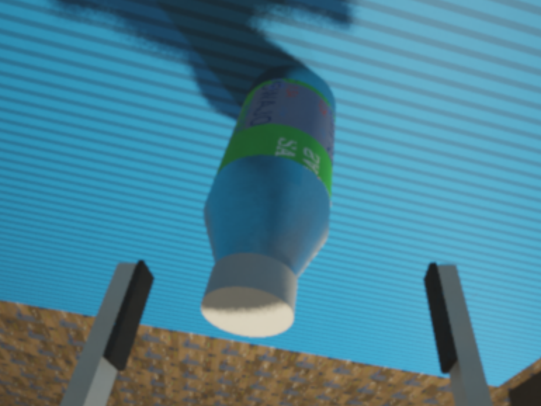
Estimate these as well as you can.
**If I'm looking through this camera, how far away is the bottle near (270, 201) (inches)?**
Estimated at 5.4 in.

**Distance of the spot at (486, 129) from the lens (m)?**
Somewhere near 0.208 m.

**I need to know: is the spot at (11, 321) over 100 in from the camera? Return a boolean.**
False

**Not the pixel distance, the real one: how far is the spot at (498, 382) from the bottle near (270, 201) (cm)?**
approx 42.9 cm

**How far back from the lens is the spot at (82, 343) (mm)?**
It's 2016 mm away.

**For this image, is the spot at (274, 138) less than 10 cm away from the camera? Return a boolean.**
False

